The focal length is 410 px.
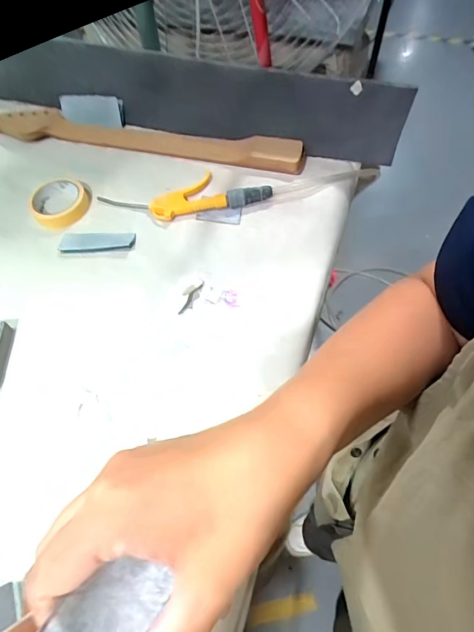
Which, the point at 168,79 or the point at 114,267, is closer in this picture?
the point at 114,267

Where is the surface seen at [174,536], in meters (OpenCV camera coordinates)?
(-0.023, 0.081, 0.151)

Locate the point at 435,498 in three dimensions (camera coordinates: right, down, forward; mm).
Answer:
(87, 79, 180)

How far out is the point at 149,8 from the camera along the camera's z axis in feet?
2.462

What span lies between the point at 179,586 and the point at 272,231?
554 millimetres

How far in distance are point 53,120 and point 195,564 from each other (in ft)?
2.829

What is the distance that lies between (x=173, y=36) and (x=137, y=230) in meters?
0.477

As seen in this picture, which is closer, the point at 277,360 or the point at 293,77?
the point at 277,360

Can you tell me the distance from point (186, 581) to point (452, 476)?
11.5cm

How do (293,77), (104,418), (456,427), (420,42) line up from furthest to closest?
(420,42)
(293,77)
(104,418)
(456,427)

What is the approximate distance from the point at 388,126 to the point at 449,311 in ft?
1.670

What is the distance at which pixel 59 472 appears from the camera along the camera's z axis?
47.2cm

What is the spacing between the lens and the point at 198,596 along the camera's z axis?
0.500ft

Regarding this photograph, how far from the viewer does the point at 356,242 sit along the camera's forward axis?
1.453 m

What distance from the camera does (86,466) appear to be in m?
0.473

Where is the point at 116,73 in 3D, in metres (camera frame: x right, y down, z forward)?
(-0.222, -0.447, 0.763)

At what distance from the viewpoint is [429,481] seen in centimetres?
18.8

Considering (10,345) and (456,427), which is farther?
(10,345)

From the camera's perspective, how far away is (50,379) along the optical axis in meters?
0.528

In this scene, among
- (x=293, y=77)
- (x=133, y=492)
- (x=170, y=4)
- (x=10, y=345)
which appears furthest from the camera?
(x=170, y=4)

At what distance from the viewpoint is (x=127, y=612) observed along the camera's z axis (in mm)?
164

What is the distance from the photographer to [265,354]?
53.7 cm

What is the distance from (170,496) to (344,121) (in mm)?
695
